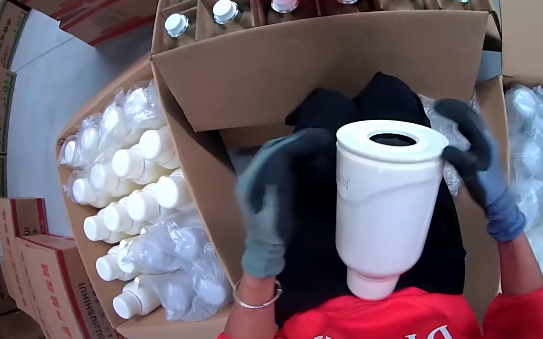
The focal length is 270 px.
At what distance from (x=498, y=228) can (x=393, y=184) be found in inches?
6.14

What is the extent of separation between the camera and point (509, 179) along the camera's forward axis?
434mm

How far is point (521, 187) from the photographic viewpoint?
0.42 metres

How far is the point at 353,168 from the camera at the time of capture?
0.873ft

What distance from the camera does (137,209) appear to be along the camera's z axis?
2.208ft

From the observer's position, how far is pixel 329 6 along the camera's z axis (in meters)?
0.45

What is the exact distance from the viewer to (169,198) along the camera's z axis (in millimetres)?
643

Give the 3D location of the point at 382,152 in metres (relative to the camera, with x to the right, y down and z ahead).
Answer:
(0.111, -0.017, 0.257)

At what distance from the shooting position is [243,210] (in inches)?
10.50

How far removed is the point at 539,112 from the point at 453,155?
20.57 inches

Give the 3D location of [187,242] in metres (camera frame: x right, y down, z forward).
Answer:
(-0.201, 0.172, 0.605)

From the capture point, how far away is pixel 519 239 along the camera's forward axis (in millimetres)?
217

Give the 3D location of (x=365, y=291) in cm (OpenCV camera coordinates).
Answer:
(12.8, 18.0, 34.6)

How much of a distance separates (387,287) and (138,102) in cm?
67.8

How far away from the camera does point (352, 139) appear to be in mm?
283
